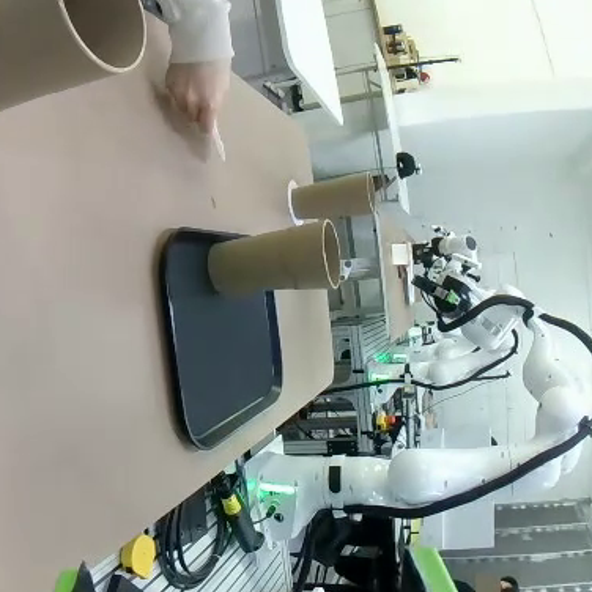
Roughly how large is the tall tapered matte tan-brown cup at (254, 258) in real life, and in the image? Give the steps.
Physical size ≈ 16.9 cm
Edge pixels: (208, 261), (338, 254)
Apparent size = sqrt((338 - 208)^2 + (261 - 254)^2) = 130 px
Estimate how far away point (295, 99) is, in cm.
421.6
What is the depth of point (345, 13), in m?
3.97
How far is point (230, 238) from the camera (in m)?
0.77
